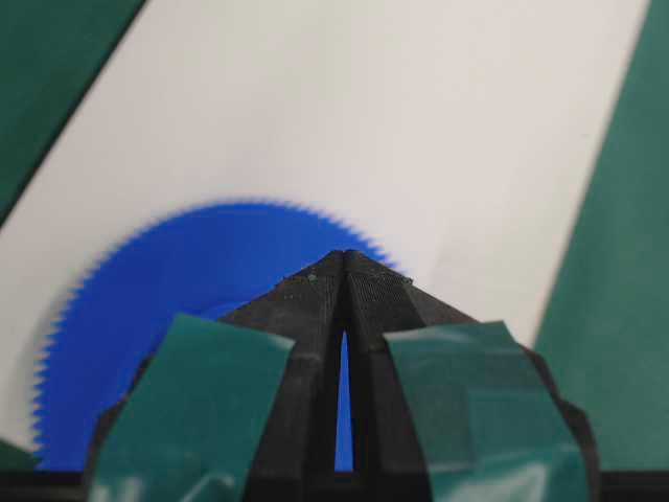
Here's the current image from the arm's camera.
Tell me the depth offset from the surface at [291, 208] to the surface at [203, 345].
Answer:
-19 cm.
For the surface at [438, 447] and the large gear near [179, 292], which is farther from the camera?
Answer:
The large gear near [179, 292].
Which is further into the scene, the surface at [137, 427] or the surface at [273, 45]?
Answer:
The surface at [273, 45].
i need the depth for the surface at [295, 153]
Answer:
28 cm.
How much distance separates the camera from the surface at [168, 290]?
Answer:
26 cm.
